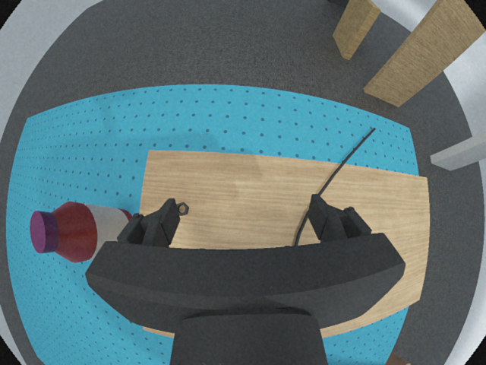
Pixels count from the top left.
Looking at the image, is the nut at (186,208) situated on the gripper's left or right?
Left.
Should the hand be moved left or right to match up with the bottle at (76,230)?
Left.
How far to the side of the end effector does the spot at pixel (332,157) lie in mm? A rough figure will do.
111 millimetres to the right.
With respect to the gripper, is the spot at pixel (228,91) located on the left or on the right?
Left.
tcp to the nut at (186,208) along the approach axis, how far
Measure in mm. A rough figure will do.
39 millimetres.
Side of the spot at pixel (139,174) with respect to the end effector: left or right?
Left.
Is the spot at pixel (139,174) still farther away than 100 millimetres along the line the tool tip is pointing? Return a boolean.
False
